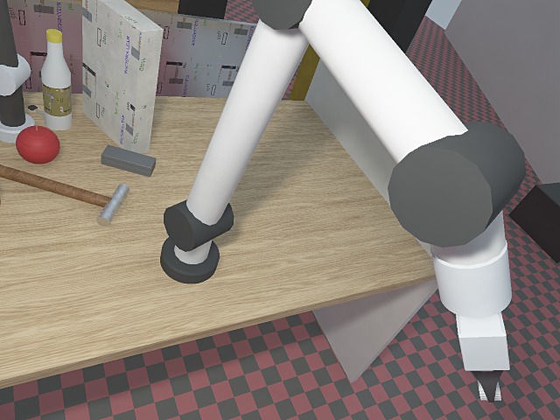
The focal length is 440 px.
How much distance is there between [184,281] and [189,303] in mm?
45

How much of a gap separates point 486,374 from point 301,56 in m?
0.420

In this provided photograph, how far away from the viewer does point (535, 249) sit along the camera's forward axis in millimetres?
2398

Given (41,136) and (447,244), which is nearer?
(447,244)

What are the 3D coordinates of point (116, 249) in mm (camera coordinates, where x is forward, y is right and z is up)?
(856, -320, -78)

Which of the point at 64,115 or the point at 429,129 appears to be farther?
the point at 64,115

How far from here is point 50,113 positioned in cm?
102.1

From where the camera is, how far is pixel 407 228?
38.5 centimetres

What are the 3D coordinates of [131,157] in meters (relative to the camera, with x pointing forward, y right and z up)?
(1.017, -0.346, 0.121)

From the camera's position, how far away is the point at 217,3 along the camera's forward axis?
8.573ft

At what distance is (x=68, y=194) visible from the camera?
0.900 m

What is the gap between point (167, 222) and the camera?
0.790 m

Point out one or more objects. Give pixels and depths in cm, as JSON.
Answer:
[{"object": "hammer", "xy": [72, 192], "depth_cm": 89.9}, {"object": "box", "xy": [120, 71], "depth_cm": 95.3}, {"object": "block", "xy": [128, 160], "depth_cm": 100.7}, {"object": "bottle", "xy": [56, 85], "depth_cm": 97.5}]

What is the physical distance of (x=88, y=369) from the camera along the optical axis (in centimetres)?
126.1

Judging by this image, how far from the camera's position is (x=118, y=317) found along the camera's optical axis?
75.7 centimetres

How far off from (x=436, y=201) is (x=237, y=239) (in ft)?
2.153

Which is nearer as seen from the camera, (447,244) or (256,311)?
(447,244)

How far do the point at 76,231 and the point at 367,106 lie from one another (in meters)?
0.674
